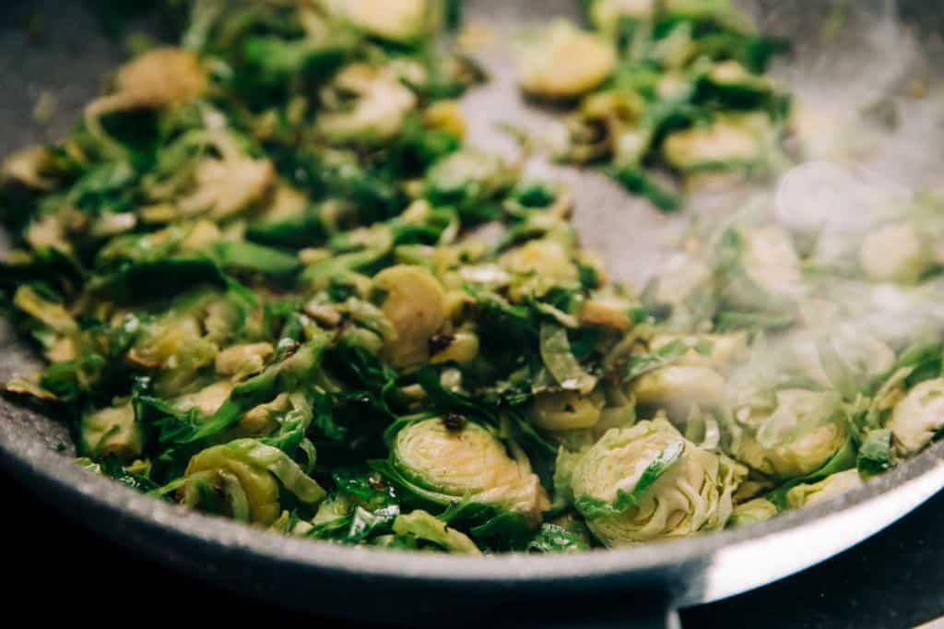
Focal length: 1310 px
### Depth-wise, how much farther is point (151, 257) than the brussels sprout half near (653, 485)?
~5 cm

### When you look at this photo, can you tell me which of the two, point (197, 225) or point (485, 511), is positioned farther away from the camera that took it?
point (197, 225)

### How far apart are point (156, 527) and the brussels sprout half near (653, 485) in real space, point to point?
~10 cm

